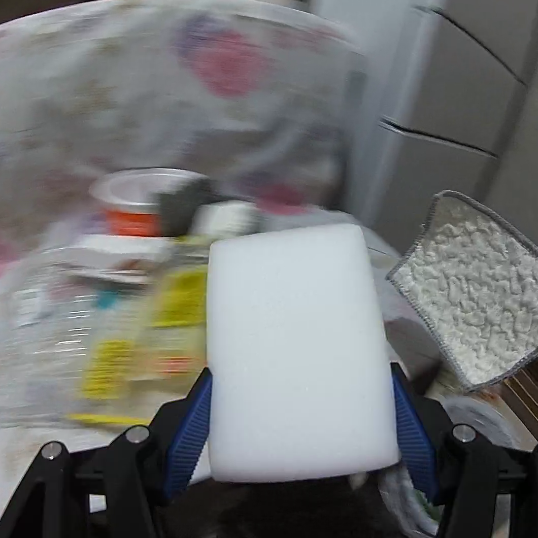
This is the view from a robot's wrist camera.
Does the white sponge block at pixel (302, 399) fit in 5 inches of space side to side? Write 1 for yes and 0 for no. 1
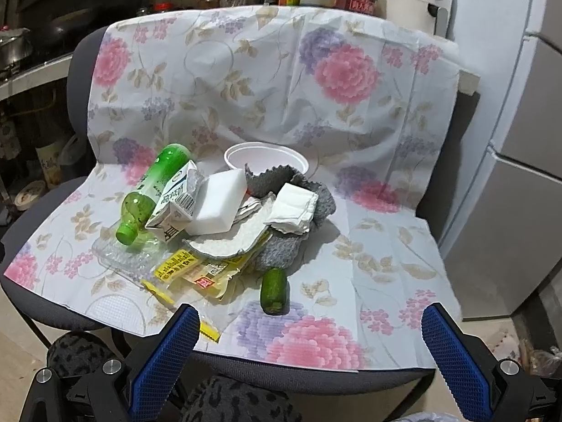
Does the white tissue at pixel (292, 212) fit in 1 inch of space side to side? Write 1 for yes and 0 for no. 0
